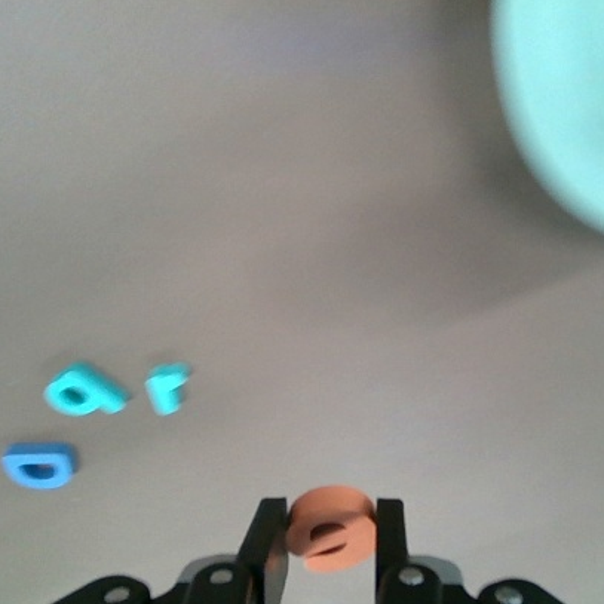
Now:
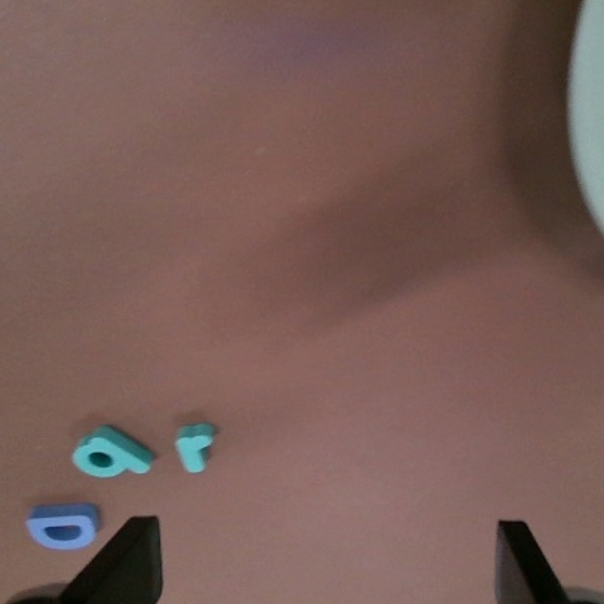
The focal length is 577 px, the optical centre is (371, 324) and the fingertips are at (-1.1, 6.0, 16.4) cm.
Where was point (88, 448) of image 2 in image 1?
[62, 384]
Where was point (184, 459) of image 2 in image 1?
[157, 400]
